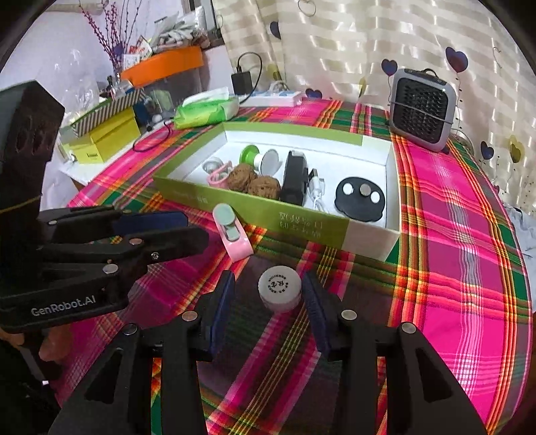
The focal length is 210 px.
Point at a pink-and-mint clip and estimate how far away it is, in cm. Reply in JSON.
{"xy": [231, 233], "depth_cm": 15.5}
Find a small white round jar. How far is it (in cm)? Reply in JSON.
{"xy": [279, 290], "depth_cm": 12.1}
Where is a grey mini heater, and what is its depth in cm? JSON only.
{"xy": [422, 109], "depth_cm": 22.7}
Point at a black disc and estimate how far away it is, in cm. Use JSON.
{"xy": [360, 198], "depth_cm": 16.6}
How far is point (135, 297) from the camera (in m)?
0.142
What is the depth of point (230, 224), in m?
0.159
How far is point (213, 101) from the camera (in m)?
0.378
